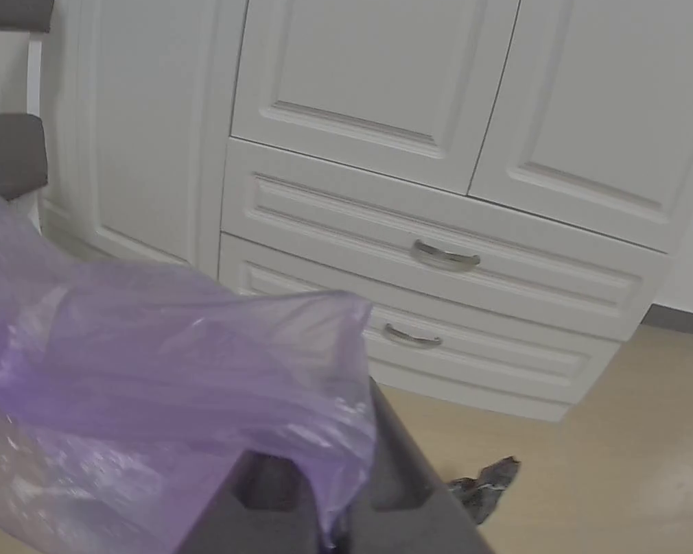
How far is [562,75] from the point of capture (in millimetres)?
401

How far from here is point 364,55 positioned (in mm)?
441

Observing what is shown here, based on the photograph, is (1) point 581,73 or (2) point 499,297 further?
(2) point 499,297

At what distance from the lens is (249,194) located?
59.3 centimetres

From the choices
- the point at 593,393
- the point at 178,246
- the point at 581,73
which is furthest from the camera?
the point at 593,393

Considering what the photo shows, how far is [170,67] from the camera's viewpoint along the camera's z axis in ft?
1.636

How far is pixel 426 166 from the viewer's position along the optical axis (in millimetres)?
511

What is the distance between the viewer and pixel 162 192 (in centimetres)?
63.7

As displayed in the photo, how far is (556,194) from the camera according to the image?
490 millimetres

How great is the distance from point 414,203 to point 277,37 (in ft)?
1.096

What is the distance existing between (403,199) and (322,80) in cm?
22.2

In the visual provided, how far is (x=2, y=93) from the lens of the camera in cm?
60.0

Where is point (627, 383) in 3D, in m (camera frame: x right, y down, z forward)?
(0.802, 0.347, 0.893)

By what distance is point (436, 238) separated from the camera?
56.2cm

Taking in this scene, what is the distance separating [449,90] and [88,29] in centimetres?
70.1

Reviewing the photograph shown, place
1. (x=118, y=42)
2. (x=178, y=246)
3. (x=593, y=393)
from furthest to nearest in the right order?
(x=593, y=393) → (x=178, y=246) → (x=118, y=42)

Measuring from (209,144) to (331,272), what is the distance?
0.316 m

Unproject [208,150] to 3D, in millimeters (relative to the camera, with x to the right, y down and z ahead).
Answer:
(-243, -215, 568)

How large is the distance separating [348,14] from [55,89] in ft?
2.240

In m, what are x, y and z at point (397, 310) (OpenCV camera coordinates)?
(0.093, 0.063, 0.658)

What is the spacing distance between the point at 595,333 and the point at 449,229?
0.350 m

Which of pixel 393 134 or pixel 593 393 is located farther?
pixel 593 393

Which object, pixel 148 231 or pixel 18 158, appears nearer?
pixel 18 158
